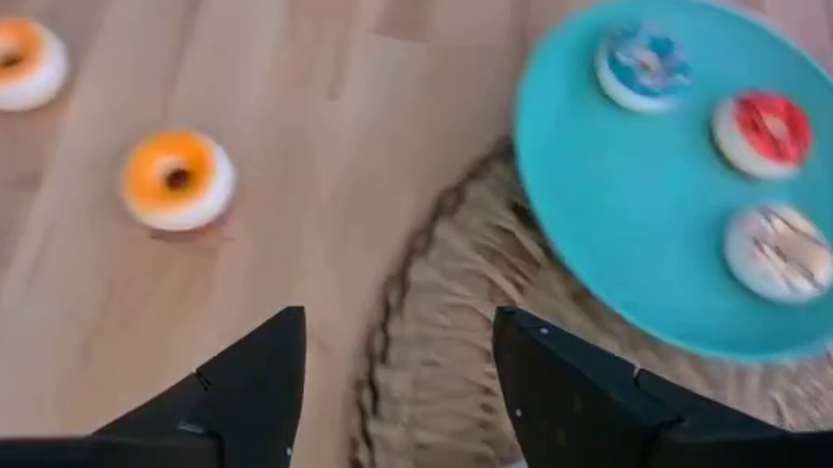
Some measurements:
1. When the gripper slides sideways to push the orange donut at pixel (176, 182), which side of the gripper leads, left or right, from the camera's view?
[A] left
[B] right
A
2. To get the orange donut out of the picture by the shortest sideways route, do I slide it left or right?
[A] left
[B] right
A
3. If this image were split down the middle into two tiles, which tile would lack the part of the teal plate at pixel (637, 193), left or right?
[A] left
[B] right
A
